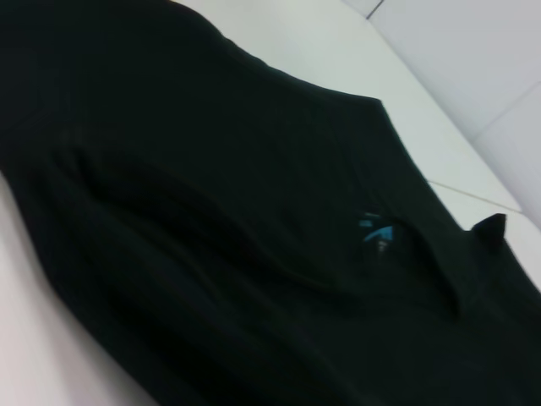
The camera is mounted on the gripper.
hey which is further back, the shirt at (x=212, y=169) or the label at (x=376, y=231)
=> The label
